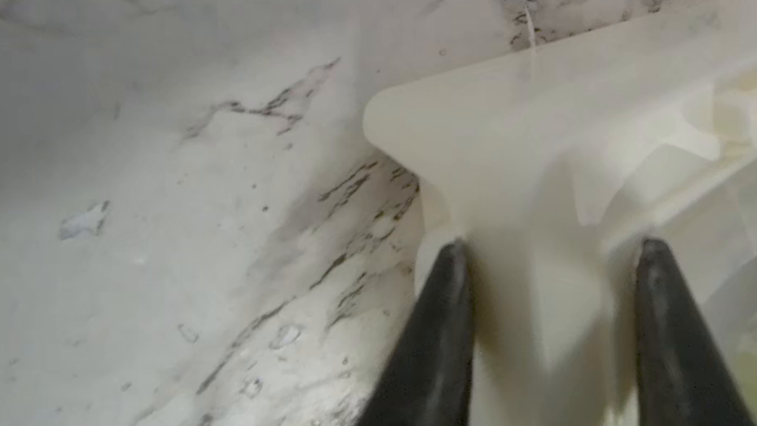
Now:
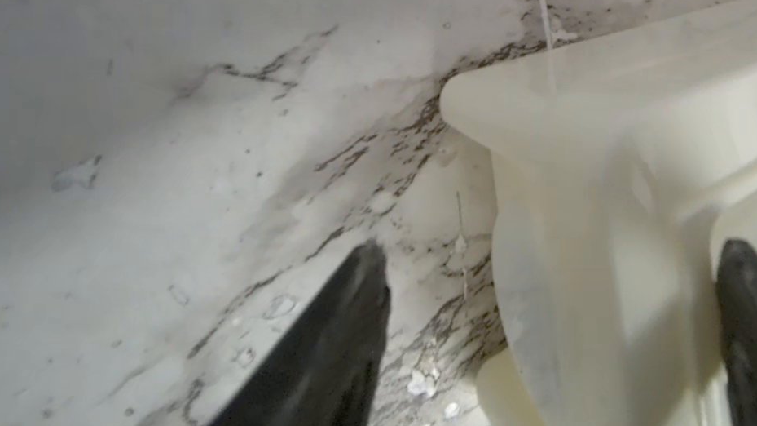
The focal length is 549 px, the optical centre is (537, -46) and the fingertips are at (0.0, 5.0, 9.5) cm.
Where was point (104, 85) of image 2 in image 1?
[111, 129]
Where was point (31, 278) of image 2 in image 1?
[39, 329]
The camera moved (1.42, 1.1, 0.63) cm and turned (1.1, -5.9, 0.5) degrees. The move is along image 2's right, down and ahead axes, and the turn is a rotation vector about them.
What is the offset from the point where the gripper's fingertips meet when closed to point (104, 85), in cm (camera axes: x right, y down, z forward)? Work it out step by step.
Match in image 1: (111, 129)
Lens distortion: small
Without the rotation = (111, 129) rotated by (-1.1, 5.9, -0.5) degrees = (194, 131)
Shift in x = 194 − 104 = 90 px
Pixels from centre = 194 − 537 = -343 px
Depth = (focal length × move right − pixels from centre × move ahead) ÷ shift = (549 × 1.42 − (-343) × 0.63) ÷ 90 = (779.58 − (-216.09)) ÷ 90 = 995.67 ÷ 90 = 11.1 cm
Right of the camera ≈ -8.8 cm
Down from the camera ≈ 2.5 cm
Offset = (right, down, depth) − fingertips = (-8.8, 2.5, 11.1) − (0.0, 5.0, 9.5) = (-8.8, -2.5, 1.6) cm
Is that point where the fingertips would close? no
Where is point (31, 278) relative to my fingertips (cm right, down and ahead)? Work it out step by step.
Match in image 1: (39, 329)
Lens distortion: small
Without the rotation = (39, 329) rotated by (-1.1, 5.9, -0.5) degrees = (131, 317)
Shift in x = 131 − 31 = 100 px
Pixels from centre = 131 − 537 = -406 px
Depth = (focal length × move right − pixels from centre × move ahead) ÷ shift = (549 × 1.42 − (-406) × 0.63) ÷ 100 = (779.58 − (-255.78)) ÷ 100 = 1035.36 ÷ 100 = 10.4 cm
Right of the camera ≈ -9.6 cm
Down from the camera ≈ 5.7 cm
Offset = (right, down, depth) − fingertips = (-9.6, 5.7, 10.4) − (0.0, 5.0, 9.5) = (-9.6, 0.7, 0.9) cm
Is that point where the fingertips would close? no
